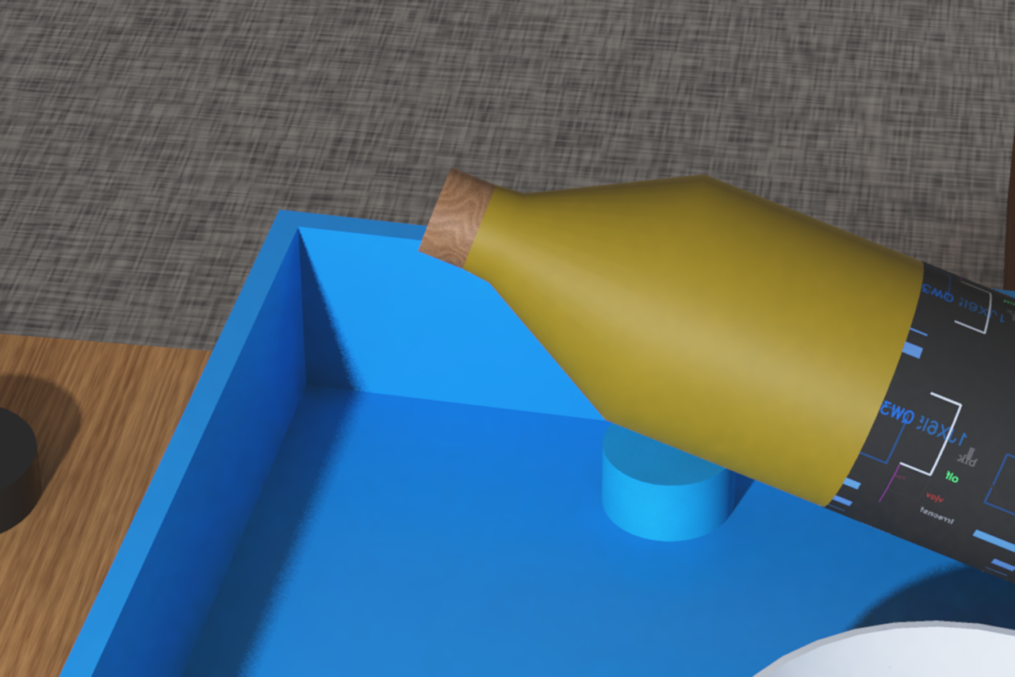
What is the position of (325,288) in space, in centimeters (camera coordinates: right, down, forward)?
(-6.7, -1.8, 123.9)

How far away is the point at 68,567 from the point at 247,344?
0.337 ft

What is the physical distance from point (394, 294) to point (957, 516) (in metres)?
0.252

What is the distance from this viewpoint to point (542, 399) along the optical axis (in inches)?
49.12

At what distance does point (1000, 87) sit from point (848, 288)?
2.182 meters

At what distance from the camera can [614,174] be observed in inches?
121.94

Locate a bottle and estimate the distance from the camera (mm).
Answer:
[764,346], 1068 mm

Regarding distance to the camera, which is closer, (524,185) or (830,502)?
(830,502)

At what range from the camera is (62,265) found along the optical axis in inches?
117.38

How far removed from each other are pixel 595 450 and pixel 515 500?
0.137ft

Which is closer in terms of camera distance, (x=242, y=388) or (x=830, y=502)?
(x=830, y=502)

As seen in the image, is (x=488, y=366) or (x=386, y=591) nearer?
(x=386, y=591)

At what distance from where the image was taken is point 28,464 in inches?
47.33

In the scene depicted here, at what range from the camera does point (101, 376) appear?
4.189ft

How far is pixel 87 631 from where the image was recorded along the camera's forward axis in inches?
41.05

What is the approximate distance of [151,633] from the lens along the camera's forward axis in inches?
42.84

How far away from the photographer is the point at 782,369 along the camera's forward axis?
3.507ft

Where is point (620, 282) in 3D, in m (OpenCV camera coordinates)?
(0.036, -0.018, 1.074)
